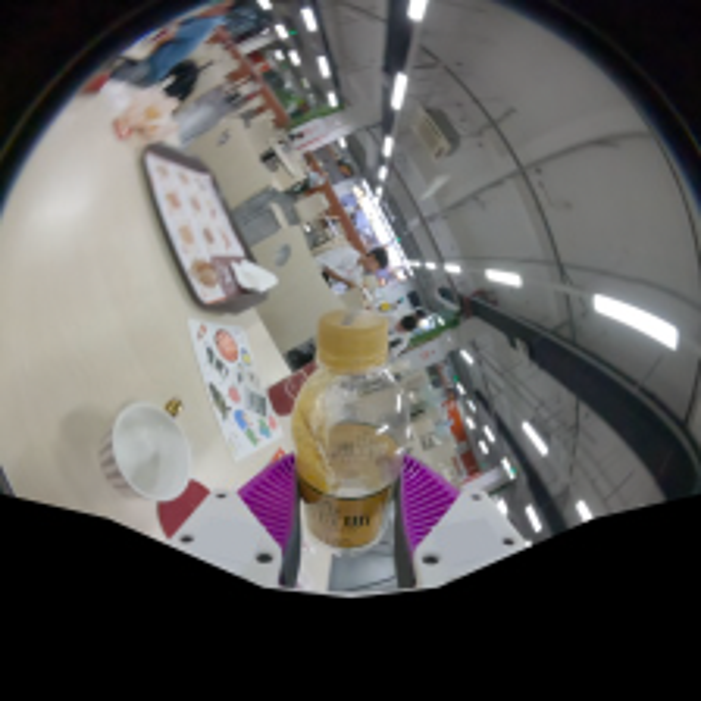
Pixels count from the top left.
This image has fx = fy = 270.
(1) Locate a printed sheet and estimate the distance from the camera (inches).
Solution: (233, 370), 15.6 inches
